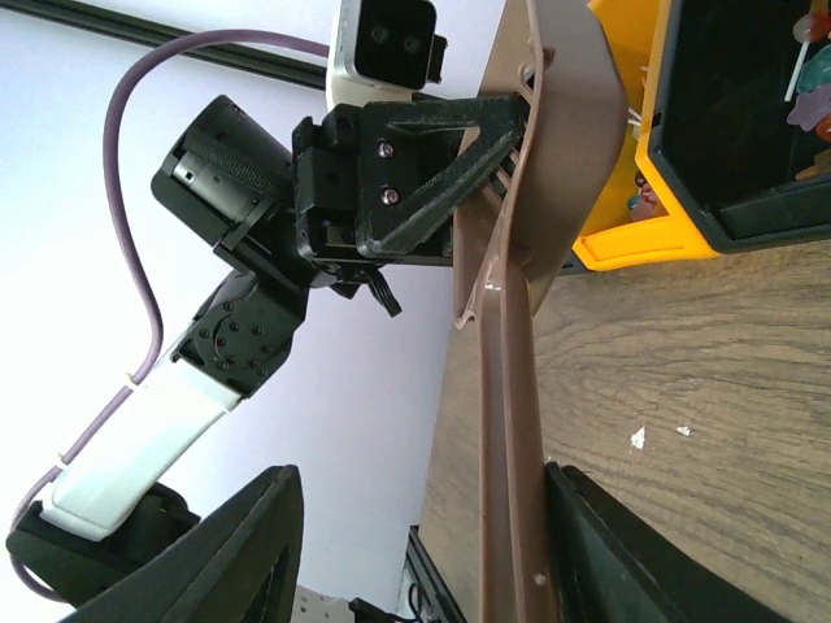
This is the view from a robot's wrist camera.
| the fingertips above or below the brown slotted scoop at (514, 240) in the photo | below |
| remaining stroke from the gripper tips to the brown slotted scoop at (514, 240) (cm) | 4.7 |
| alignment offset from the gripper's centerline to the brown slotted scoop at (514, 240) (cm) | right by 2.2, then up by 3.5 |
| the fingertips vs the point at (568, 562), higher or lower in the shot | higher |
